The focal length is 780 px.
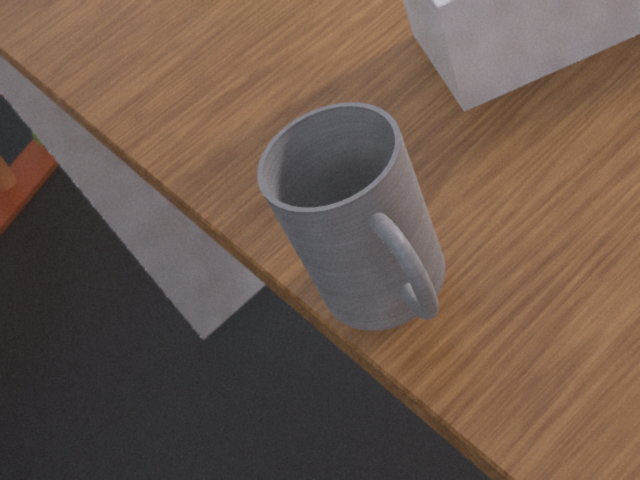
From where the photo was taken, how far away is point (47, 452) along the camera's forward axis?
1662 mm

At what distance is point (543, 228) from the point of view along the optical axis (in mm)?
461

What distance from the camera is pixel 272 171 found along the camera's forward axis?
42.2 cm

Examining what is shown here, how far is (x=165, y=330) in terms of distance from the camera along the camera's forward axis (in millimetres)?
1772

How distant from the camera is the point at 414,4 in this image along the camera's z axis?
0.557 metres

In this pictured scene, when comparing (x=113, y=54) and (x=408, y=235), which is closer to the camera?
(x=408, y=235)

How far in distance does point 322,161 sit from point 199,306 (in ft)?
4.120

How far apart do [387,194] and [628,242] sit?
15.0 centimetres

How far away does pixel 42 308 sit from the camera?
195.8 cm

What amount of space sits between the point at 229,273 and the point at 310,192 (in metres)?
1.236

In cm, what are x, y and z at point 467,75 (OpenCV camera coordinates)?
(9.9, -11.1, 52.4)

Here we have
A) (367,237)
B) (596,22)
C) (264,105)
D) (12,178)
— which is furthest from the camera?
(12,178)

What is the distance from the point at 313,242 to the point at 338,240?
14 mm

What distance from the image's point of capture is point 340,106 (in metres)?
0.422

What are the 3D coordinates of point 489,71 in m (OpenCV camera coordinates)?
(0.115, -0.114, 0.527)

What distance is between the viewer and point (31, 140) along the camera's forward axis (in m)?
2.480

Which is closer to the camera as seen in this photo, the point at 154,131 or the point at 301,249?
the point at 301,249
